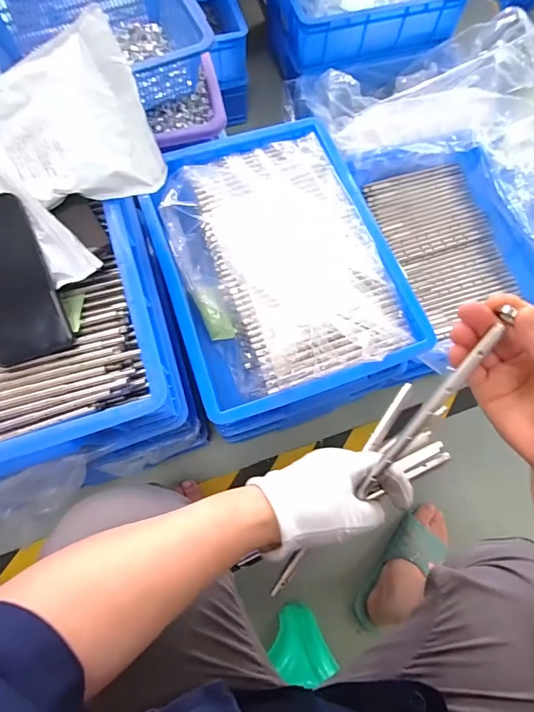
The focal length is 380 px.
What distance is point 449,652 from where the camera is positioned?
13.50 inches

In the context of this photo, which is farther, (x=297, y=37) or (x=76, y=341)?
(x=297, y=37)

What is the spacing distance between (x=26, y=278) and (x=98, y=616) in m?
0.310

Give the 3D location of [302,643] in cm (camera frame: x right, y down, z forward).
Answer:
(5.1, 42.1, 55.8)

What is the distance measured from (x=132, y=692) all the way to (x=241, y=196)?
1.779ft

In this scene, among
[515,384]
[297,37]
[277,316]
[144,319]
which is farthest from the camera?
[297,37]

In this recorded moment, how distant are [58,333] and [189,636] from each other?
0.299m

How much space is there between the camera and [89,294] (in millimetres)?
427

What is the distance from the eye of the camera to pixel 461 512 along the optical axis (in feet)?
2.238

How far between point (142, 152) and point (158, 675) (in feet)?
1.561

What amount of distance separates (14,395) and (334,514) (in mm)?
326

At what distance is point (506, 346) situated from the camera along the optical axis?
269 mm

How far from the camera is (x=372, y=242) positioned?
0.518 meters

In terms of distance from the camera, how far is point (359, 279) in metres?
0.503

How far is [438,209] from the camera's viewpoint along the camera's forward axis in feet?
2.426

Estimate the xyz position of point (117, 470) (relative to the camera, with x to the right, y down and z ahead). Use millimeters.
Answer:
(-202, 155, 514)

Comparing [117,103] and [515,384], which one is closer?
[515,384]

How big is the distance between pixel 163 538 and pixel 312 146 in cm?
56.4

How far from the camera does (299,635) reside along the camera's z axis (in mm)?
570

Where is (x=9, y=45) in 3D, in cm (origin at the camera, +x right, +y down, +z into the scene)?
(-39.1, -47.1, 57.9)

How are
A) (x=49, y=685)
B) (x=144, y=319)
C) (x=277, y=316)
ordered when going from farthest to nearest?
(x=277, y=316)
(x=144, y=319)
(x=49, y=685)

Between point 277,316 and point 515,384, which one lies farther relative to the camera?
point 277,316

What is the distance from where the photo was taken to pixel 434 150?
2.232 ft
